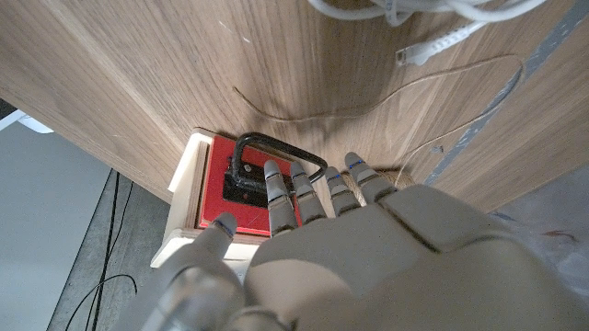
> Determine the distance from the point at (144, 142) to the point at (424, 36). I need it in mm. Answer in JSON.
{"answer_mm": 294}
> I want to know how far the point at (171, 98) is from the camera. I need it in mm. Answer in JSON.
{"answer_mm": 191}
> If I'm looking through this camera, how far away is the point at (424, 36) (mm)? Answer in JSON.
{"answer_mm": 159}
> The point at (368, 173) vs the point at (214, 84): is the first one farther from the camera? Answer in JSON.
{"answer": false}
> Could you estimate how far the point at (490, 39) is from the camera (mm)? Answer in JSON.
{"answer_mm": 165}
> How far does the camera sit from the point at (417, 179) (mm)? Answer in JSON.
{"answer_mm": 363}
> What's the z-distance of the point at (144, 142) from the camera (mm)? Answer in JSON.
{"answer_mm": 238}
